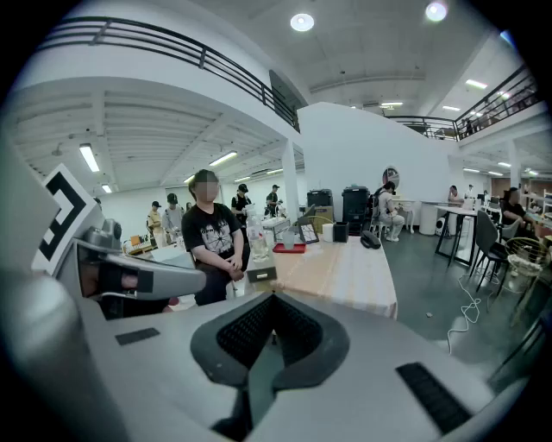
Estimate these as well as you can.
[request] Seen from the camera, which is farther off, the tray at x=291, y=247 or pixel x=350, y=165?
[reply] pixel x=350, y=165
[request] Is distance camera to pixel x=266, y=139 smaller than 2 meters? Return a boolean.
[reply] false
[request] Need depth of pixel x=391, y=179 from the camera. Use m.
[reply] 2.35
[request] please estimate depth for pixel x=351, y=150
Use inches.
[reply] 105
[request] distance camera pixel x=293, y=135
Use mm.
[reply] 2948
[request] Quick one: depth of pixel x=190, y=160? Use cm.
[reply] 307
